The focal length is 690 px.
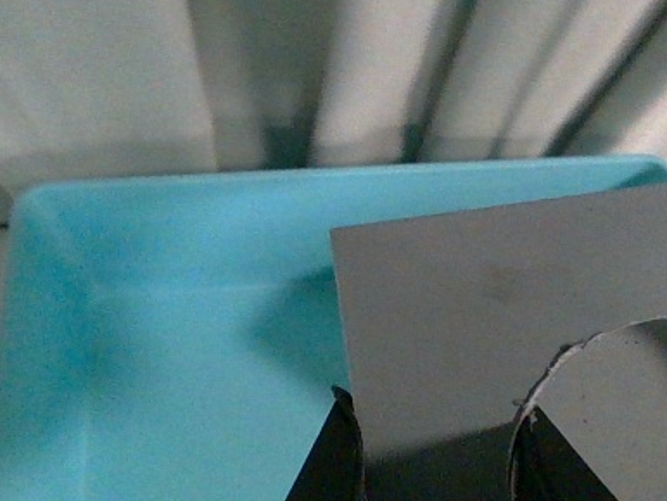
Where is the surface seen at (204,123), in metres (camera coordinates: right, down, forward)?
(-0.061, -0.060, 0.332)

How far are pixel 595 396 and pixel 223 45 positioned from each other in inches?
9.70

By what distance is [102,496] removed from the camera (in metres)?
0.338

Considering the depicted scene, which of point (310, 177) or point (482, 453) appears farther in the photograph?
point (310, 177)

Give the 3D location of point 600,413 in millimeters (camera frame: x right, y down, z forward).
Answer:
(39, 24, 99)

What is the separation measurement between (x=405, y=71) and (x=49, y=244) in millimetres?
183

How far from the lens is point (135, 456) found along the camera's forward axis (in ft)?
1.144

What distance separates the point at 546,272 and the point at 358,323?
2.7 cm

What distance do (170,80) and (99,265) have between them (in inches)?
4.60

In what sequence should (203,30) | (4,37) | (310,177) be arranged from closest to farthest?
(4,37) < (203,30) < (310,177)

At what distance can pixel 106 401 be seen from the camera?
362 millimetres

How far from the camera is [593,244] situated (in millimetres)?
97

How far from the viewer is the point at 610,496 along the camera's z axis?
77mm

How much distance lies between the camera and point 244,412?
36.5 centimetres

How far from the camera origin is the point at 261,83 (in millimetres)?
328

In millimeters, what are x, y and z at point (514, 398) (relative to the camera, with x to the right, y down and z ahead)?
(24, 20, 91)

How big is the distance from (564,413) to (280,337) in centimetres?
29.7

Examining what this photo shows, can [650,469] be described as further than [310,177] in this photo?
No

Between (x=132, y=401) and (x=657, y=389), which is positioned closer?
(x=657, y=389)

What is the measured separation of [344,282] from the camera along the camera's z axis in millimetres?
96

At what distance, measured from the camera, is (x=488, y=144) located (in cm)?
35.2

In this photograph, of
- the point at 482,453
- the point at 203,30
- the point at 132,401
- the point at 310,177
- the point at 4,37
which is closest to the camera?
the point at 482,453

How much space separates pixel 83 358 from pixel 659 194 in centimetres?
32.6
